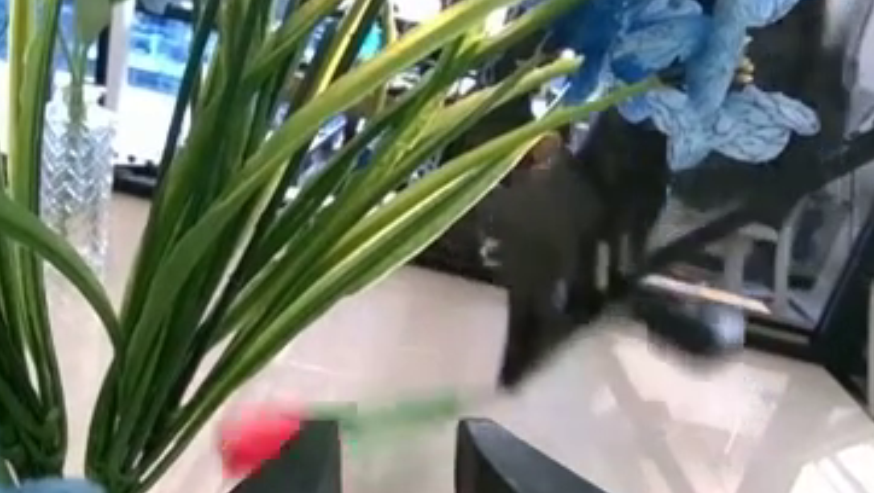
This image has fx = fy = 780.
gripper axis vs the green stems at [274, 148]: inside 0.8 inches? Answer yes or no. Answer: no
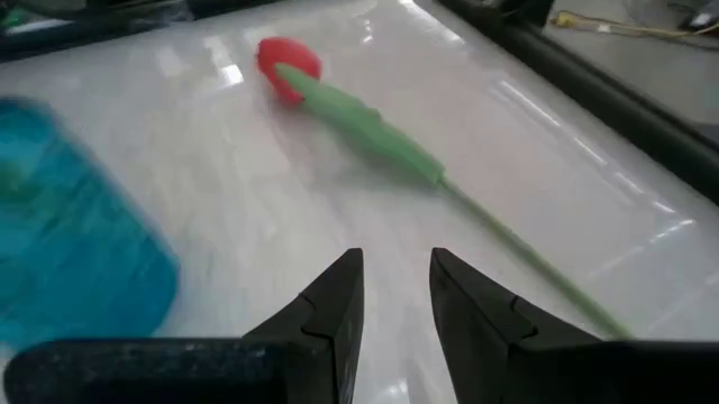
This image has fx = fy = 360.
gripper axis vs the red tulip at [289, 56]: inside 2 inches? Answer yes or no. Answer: no
